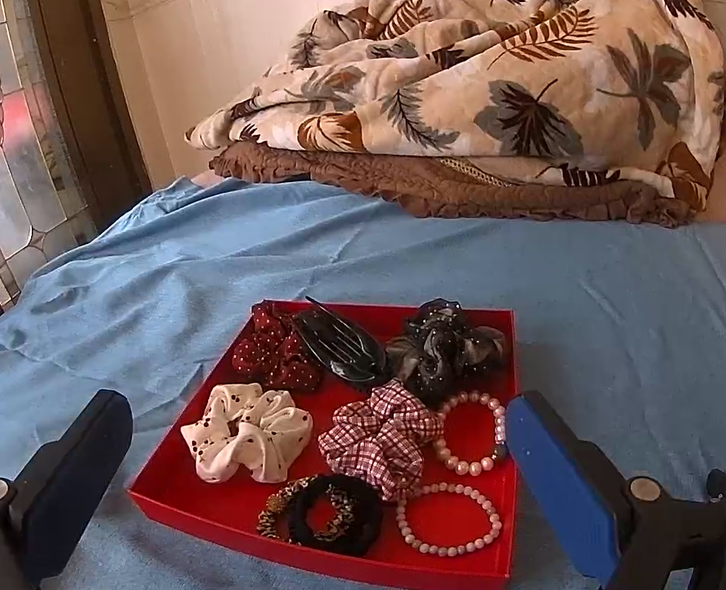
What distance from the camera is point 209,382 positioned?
333 mm

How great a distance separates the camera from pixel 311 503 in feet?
0.79

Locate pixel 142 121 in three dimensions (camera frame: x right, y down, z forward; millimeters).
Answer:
(-639, -504, 1112)

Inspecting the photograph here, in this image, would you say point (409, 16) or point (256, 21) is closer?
point (409, 16)

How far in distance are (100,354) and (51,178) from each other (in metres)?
0.77

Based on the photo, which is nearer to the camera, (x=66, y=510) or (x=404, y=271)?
(x=66, y=510)

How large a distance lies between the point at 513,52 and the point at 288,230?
41.0 centimetres

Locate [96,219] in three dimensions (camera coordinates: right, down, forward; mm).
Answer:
(-723, -200, 1041)

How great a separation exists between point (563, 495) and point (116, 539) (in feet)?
0.92

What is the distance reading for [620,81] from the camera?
45.2 cm

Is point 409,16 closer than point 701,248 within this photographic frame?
No

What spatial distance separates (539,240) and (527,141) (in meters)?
0.13

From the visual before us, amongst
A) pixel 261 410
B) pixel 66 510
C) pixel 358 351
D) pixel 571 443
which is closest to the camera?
pixel 66 510

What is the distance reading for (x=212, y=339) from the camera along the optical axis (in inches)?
17.08

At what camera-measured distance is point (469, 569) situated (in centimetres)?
21.7

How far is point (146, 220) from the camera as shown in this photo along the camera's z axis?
2.344 ft

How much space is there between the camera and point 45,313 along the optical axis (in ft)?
1.62

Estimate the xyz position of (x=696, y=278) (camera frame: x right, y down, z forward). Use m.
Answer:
(0.385, -0.011, 0.405)

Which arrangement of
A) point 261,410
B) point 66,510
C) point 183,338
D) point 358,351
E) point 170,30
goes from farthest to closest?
point 170,30, point 183,338, point 358,351, point 261,410, point 66,510

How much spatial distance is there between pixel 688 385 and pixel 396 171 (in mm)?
496

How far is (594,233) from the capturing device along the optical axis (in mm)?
525

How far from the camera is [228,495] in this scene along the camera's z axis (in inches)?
10.78

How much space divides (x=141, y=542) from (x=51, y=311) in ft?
1.34
